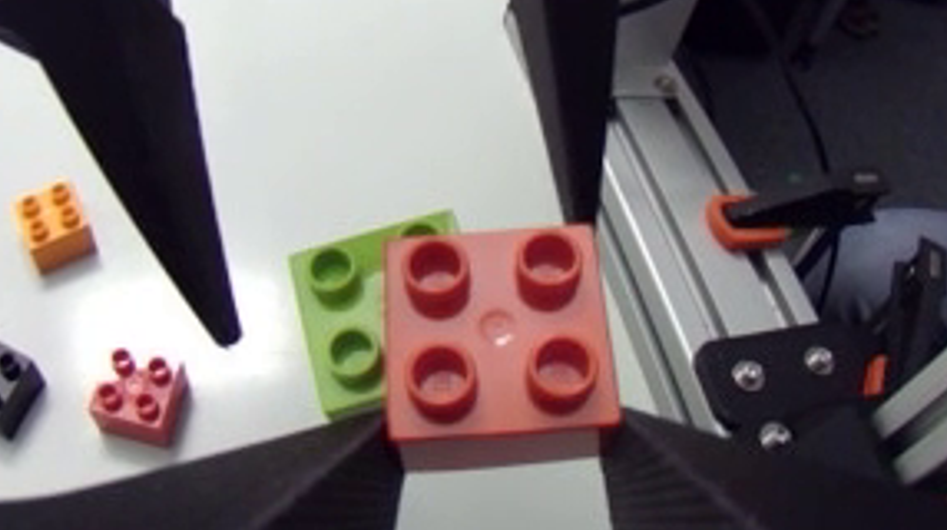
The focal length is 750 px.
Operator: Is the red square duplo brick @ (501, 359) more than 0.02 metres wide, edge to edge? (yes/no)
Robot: yes
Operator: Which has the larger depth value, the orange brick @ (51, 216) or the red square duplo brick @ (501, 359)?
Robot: orange brick
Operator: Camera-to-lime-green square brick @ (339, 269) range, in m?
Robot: 0.139
